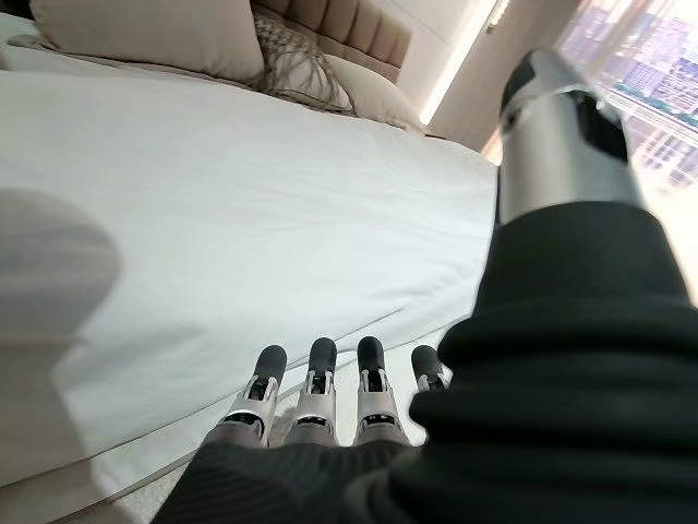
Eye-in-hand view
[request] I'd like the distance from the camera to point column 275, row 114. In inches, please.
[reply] 24.6 in
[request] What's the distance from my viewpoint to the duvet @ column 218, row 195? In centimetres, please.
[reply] 37.3 cm
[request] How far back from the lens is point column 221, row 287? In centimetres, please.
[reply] 29.4 cm
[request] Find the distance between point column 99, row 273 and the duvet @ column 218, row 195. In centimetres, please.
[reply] 14.2 cm
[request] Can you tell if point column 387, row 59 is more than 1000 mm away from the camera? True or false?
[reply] true
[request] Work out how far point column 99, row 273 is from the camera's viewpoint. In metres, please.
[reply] 0.276 m
